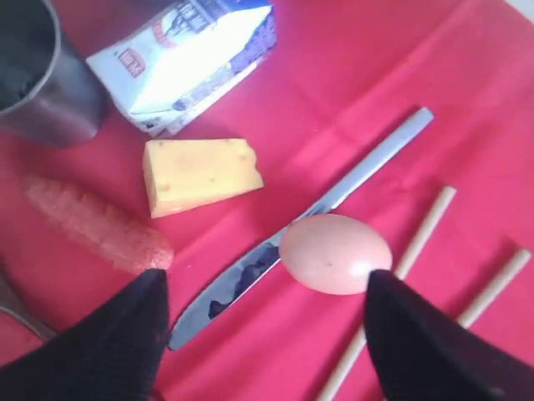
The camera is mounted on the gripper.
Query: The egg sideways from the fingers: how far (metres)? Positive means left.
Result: -0.035
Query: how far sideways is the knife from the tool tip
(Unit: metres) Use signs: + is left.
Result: -0.042
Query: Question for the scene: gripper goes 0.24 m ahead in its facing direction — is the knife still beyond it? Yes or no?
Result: no
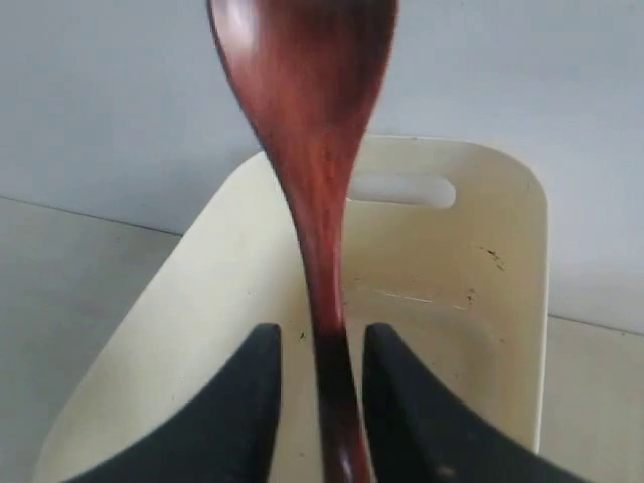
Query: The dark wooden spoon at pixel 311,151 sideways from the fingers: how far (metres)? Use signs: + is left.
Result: +0.003
